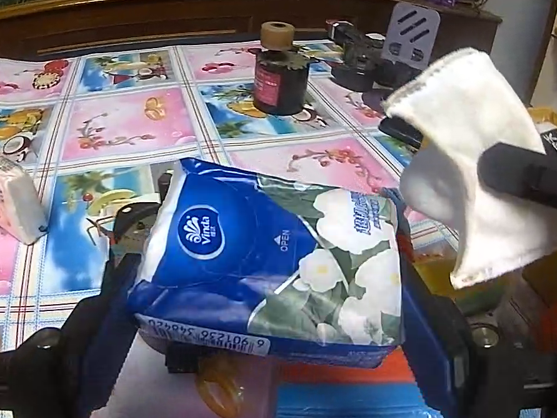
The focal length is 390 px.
**Question:** quick one: does the dark bottle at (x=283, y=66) move right or left to get to the pink tissue pack at (x=5, y=193)?
**Answer:** left

**Question:** Along the camera's depth axis, is the dark bottle farther or closer than the blue floral pack at (x=252, y=264)?
**Answer:** farther

**Question:** Is the dark bottle narrower than 3 cm or not? Answer yes or no.
**Answer:** no

**Question:** If the pink tissue pack at (x=5, y=193) stays put, does the dark bottle need a nudge closer to the camera or farther from the camera to meet it?
**Answer:** closer

